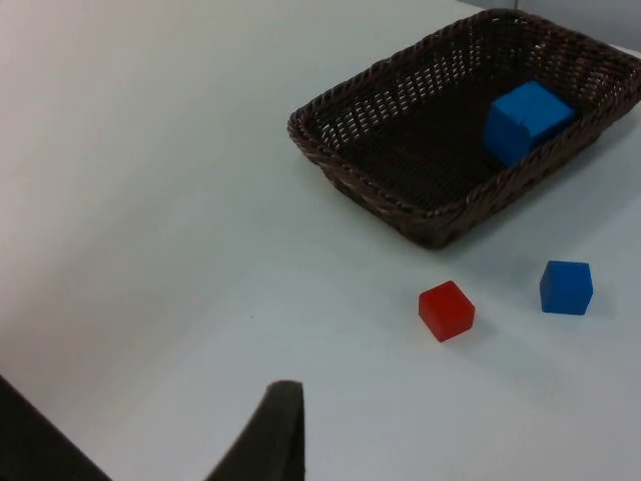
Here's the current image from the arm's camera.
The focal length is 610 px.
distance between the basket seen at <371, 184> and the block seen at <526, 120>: 5.8 inches
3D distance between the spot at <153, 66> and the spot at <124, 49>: 2.3 inches
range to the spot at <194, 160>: 23.9 inches
